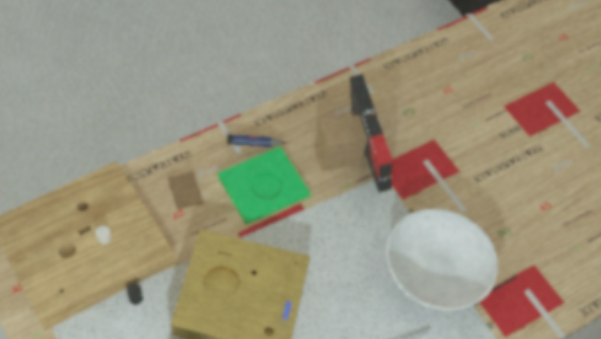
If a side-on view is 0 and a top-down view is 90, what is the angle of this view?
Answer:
57°
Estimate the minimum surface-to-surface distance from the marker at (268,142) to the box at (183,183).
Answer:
7.5 cm
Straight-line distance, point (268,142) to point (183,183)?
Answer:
15.4 cm
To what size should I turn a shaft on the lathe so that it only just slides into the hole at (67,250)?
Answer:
2.6 cm
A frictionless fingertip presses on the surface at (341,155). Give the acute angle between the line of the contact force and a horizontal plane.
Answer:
0°
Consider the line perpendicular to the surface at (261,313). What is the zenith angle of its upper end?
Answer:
0°
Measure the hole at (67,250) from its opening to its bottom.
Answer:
1.2 cm
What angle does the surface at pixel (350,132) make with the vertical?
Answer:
88°
